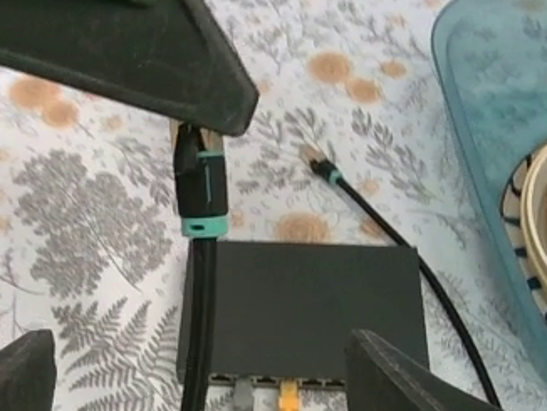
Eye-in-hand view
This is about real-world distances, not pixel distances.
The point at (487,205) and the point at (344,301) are 10.6 centimetres apart.
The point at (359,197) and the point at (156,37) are 36.8 centimetres apart.
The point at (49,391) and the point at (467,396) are 8.3 centimetres apart.
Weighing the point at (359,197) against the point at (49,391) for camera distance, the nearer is the point at (49,391).
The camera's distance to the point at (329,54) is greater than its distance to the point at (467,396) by 51.4 centimetres.
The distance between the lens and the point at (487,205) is 42.2 centimetres.
